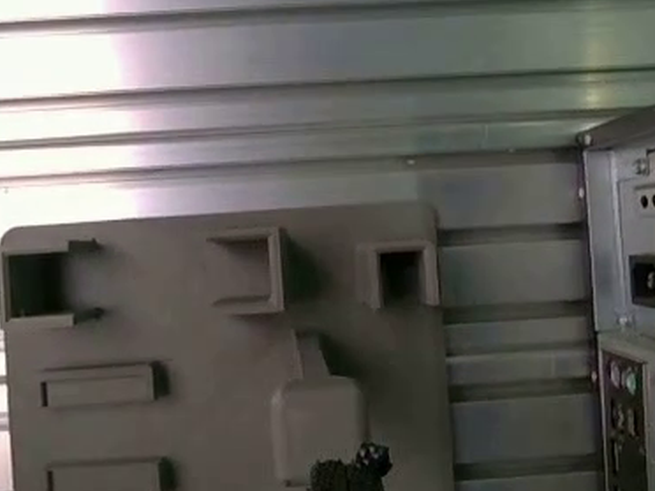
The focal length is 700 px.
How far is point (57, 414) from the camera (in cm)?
34.3
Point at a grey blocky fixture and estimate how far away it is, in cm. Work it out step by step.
Position in the image: (236, 358)
Edges: (10, 416), (446, 387)
Apparent span = sqrt((446 - 10)**2 + (416 - 387)**2) = 437 px
Real span ~ 21.7 cm
Depth = focal length * real span / apparent span = 700 * 21.7 / 437 = 34.8 cm
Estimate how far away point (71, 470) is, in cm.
33.4
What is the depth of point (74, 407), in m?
0.343
